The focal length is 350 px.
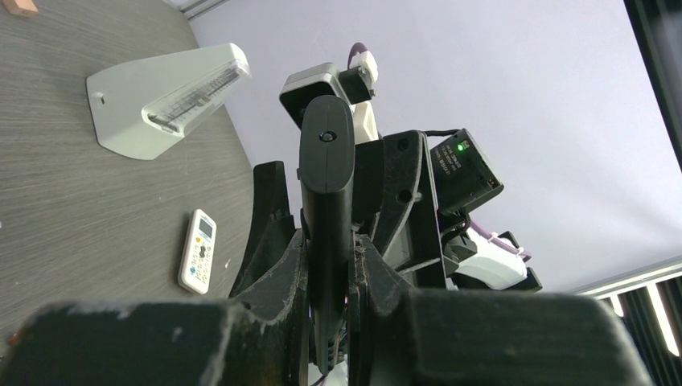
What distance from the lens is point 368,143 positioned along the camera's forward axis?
22.4 centimetres

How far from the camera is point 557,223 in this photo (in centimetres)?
83.1

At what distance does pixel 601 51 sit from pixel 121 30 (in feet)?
3.197

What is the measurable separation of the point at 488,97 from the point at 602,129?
26.9 centimetres

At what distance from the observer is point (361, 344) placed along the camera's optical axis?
0.232ft

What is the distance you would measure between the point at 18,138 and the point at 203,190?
0.954 feet

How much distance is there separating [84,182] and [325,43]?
62.8 centimetres

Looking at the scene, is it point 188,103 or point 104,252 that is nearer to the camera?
point 104,252

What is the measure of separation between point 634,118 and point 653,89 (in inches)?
2.79

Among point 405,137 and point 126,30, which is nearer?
point 405,137

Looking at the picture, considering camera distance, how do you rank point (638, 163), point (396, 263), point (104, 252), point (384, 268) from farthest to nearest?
point (638, 163) → point (104, 252) → point (396, 263) → point (384, 268)

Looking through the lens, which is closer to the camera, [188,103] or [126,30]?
[188,103]

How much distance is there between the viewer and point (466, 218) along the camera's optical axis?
12.60 inches

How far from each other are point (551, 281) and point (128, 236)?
2.959 feet

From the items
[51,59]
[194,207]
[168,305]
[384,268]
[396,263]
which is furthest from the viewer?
[194,207]

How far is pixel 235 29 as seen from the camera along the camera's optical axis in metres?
0.862

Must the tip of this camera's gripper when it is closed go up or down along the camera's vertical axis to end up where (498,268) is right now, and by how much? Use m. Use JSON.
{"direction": "down", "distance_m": 0.076}

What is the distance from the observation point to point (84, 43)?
1.550 feet

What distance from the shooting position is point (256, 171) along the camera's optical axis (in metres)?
0.253

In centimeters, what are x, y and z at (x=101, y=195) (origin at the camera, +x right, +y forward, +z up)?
(-28.1, 40.4, -0.2)

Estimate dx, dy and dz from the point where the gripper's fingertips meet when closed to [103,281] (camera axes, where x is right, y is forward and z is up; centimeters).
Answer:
(-24.8, 21.4, -7.5)

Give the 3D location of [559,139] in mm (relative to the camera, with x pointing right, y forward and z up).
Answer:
(512, 807, 127)

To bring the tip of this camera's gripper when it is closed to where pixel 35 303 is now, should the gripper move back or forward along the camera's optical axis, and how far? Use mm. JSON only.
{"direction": "forward", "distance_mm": 146}

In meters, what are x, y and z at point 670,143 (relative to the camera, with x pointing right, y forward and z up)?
(0.748, 0.781, 0.114)

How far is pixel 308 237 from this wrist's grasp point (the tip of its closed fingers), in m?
0.046

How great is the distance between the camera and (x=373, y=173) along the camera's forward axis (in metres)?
0.219

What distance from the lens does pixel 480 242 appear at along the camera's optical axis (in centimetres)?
39.8
